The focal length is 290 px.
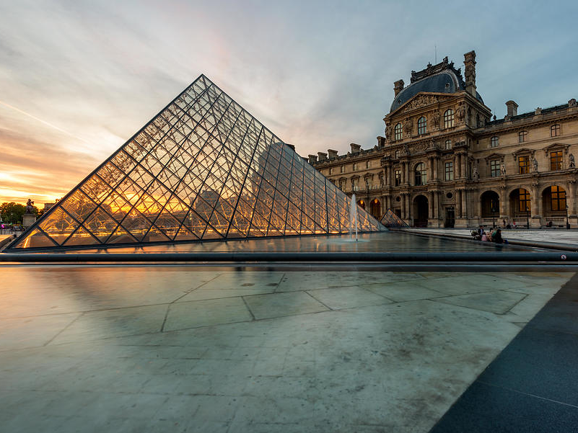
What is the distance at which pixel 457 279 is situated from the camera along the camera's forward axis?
5.71 m

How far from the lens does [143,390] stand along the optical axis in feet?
6.82

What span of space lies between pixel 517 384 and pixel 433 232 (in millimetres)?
26711

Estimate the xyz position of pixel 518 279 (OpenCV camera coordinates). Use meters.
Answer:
(4.72, 1.29, 5.72)

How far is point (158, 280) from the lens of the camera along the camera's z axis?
6152mm

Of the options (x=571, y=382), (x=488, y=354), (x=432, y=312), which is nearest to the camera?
(x=571, y=382)

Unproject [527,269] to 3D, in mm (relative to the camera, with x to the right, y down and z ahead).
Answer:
(5808, 1301, 6763)

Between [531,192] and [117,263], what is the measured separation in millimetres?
42055

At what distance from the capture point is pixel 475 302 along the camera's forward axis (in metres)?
4.06

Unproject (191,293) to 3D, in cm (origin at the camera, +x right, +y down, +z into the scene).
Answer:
(-164, 131, 497)

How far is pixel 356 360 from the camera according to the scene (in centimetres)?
246

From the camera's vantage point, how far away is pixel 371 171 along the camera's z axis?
51.7 m

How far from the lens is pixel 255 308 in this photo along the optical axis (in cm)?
401

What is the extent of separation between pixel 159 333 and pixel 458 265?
7349mm

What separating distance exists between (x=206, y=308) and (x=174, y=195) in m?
13.5

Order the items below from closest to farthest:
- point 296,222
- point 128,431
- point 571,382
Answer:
point 128,431
point 571,382
point 296,222

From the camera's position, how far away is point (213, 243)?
47.7ft

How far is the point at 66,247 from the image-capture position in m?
12.2

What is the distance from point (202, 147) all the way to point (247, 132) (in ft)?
13.8

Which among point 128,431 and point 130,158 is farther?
point 130,158

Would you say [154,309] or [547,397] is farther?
[154,309]

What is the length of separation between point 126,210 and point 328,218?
1297 centimetres

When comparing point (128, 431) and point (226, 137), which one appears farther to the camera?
point (226, 137)
